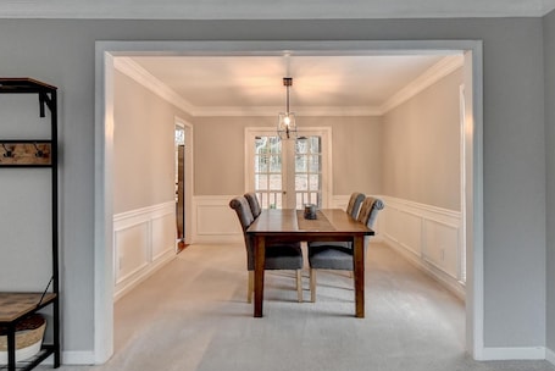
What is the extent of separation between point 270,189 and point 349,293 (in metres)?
3.23

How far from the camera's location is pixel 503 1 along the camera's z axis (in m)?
2.47

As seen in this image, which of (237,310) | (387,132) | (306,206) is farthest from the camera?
(387,132)

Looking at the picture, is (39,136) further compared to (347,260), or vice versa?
(347,260)

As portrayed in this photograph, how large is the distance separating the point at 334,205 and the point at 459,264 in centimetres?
311

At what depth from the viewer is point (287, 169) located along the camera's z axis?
6.85m

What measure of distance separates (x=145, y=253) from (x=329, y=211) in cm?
217

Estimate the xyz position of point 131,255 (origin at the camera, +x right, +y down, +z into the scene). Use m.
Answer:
(-1.50, 0.72, 4.15)

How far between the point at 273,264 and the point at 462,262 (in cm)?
180

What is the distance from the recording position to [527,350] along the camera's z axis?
251cm

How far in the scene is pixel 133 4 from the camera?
2.50 m

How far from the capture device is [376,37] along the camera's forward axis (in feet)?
8.28

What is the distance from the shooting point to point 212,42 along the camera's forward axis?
2.54 m

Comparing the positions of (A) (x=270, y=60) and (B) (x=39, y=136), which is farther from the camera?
(A) (x=270, y=60)

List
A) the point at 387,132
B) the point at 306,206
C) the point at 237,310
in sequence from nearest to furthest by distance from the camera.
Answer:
1. the point at 237,310
2. the point at 306,206
3. the point at 387,132

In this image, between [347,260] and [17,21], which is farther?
[347,260]

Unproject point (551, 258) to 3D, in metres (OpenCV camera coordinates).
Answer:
(1.67, 0.44, 2.44)

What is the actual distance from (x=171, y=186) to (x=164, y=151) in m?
0.57

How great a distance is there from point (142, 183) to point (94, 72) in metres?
2.09

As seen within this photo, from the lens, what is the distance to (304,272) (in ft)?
15.6

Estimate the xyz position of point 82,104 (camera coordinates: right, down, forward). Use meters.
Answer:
(-1.22, -0.51, 2.51)

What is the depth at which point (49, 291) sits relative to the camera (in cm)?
253

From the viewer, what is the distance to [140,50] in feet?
8.30
